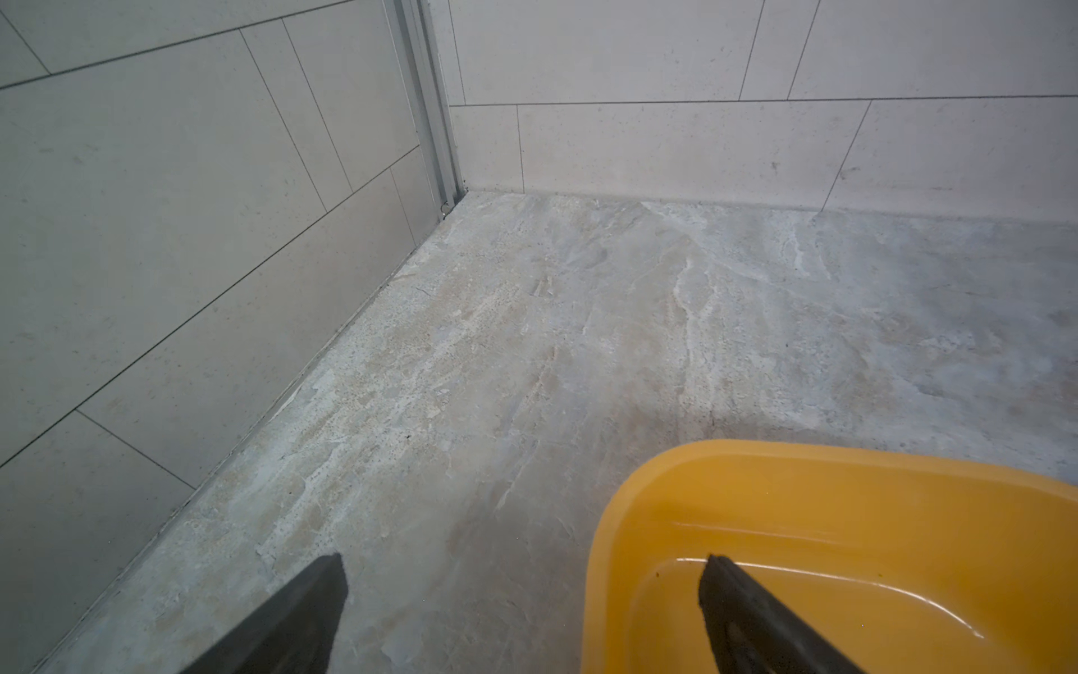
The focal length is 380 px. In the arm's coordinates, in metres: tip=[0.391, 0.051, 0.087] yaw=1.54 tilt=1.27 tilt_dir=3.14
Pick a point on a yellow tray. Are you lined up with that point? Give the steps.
Yellow tray: pixel (918, 555)
Where the gripper would land if lowered vertically: (538, 650)
Offset right in the picture ≈ 0.152 m
Offset up in the picture ≈ 0.023 m
Picture right, in the arm's axes = (cos(yaw), sin(yaw)) = (cos(1.54), sin(1.54)) = (0.031, 1.000)
Picture up, in the arm's axes = (-sin(yaw), cos(yaw)) = (-1.000, 0.031)
Move = offset right * picture right + offset up * picture up = 0.152 * (0.031, 1.000) + 0.023 * (-1.000, 0.031) = (-0.018, 0.153) m
New position = tip + move = (0.391, 0.051) + (-0.018, 0.153) = (0.373, 0.204) m
Distance to move = sqrt((-0.018)^2 + 0.153^2) = 0.154 m
Lined up (within 0.02 m)? 0.154 >= 0.02, so no
